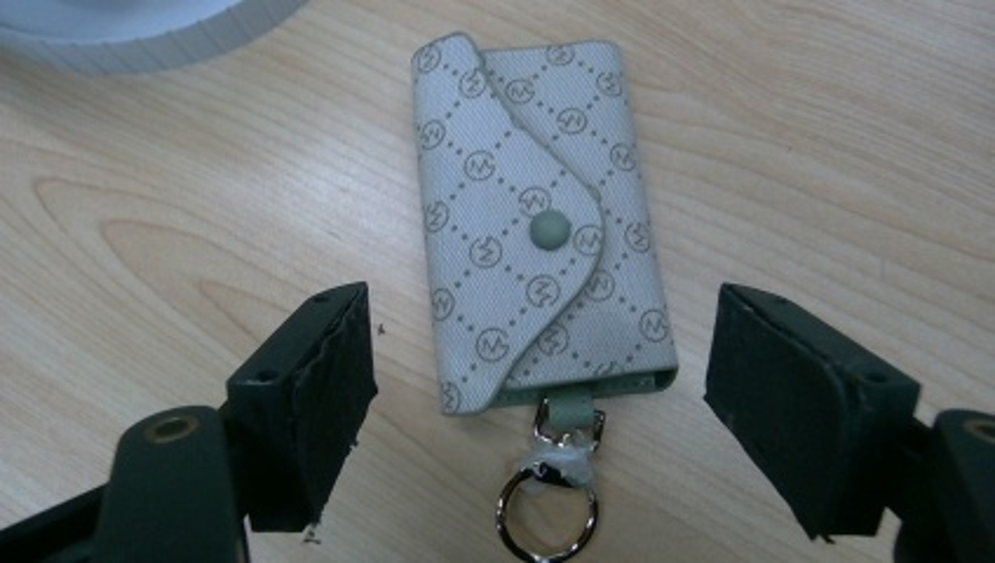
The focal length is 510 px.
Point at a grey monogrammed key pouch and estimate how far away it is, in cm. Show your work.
Location: (543, 270)
Edges: (425, 228), (644, 203)
Apparent size = √((644 − 425)² + (228 − 203)²) = 220 px
Physical size ≈ 6.1 cm
Distance = focal length × physical size / apparent size = 510 × 6.1 / 220 = 14.1 cm
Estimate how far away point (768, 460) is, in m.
0.080
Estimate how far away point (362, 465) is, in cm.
14.5
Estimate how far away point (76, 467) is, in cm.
14.6
